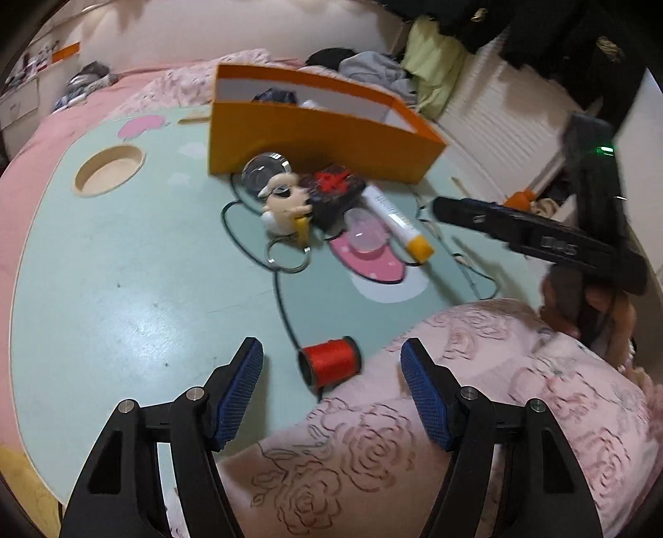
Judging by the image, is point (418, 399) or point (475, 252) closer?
point (418, 399)

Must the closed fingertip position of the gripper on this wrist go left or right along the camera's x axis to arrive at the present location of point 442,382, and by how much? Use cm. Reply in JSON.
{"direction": "right", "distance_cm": 4.0}

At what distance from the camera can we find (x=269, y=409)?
0.387ft

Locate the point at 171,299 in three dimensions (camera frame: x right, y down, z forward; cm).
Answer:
(-9.2, 1.3, 12.8)

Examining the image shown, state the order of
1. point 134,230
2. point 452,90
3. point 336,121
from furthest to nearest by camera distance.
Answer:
point 452,90 > point 336,121 > point 134,230

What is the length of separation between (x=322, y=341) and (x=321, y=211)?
89 millimetres

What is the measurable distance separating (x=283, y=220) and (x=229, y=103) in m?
0.09

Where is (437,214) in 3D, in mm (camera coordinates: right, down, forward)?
(73, -43, 161)

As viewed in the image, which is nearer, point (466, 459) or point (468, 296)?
point (466, 459)

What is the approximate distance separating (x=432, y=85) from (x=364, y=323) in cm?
112.8

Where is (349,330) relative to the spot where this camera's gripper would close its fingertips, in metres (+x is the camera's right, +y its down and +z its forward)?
(0.012, -0.002, 0.028)

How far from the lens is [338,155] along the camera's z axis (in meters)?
0.21

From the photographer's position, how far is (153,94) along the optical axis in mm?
525

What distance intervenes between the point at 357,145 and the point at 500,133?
0.84 m

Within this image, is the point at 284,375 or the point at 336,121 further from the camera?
the point at 336,121

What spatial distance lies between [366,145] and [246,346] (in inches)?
7.66

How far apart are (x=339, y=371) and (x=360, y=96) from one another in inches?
12.66

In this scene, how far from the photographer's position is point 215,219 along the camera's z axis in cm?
16.6

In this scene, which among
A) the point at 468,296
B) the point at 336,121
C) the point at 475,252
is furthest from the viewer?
the point at 475,252

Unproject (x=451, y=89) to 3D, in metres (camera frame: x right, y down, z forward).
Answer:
(0.517, -0.806, 0.776)

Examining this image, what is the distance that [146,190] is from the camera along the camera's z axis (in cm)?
15.6

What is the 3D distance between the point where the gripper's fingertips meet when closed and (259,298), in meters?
0.05

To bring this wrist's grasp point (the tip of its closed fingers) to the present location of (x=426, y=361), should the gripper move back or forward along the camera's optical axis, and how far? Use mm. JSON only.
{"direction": "back", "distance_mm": 37}

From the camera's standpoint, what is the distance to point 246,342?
11.1cm

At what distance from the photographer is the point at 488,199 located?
2.528 ft

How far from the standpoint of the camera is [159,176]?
0.17 metres

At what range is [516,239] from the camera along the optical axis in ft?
0.34
